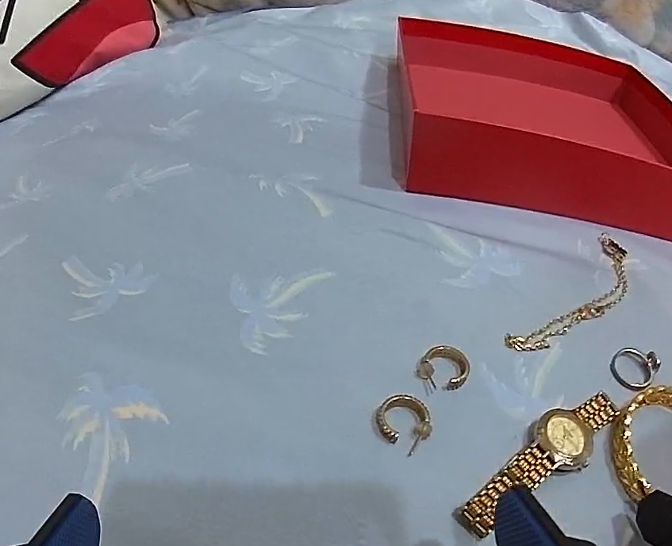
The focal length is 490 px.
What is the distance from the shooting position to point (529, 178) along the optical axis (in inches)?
9.80

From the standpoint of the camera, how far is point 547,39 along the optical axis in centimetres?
48.3

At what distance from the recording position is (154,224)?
233 millimetres

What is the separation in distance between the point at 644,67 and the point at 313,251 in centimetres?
51.1

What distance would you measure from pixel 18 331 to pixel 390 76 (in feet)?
1.161

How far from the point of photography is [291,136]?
31.3cm

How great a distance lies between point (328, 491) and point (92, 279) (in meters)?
0.142

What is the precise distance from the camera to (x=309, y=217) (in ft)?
0.779

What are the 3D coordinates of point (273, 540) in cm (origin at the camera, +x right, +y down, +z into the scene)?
(-1.7, 7.5, 12.1)

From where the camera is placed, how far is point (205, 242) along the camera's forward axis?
0.222 m

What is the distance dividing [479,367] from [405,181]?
0.135 metres

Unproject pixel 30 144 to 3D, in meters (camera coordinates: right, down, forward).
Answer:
(-0.235, -0.111, 0.322)

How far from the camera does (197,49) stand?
42.4 centimetres

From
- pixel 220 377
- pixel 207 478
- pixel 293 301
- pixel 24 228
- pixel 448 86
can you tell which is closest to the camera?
pixel 207 478

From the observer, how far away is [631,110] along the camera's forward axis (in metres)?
0.400

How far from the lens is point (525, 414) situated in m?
0.158

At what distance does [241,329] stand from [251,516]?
0.243ft

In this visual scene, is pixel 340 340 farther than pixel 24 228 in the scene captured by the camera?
No

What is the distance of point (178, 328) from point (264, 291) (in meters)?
0.039

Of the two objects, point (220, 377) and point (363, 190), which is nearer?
point (220, 377)

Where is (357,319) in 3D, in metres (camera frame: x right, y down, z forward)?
(0.008, 0.018, 0.188)

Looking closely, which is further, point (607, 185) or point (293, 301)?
point (607, 185)

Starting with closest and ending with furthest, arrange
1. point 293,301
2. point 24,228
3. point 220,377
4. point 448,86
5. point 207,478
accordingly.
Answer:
1. point 207,478
2. point 220,377
3. point 293,301
4. point 24,228
5. point 448,86
